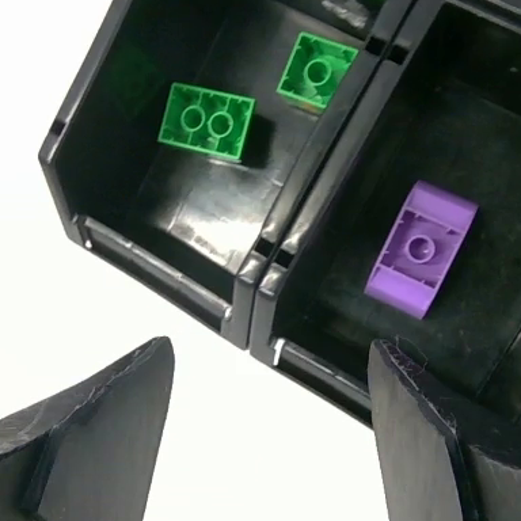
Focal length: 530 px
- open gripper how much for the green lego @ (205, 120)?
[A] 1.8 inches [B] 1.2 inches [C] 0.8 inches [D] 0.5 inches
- [B] 1.2 inches
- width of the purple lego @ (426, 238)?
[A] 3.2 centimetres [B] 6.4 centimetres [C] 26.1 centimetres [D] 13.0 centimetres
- [A] 3.2 centimetres
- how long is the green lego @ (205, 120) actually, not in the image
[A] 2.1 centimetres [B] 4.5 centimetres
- [B] 4.5 centimetres
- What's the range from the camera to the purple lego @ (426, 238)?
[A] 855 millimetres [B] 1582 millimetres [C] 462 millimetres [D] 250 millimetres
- [D] 250 millimetres
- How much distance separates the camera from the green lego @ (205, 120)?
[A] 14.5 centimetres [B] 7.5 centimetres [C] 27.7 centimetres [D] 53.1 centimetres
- [C] 27.7 centimetres
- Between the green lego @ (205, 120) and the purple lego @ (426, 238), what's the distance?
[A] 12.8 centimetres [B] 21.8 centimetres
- [A] 12.8 centimetres
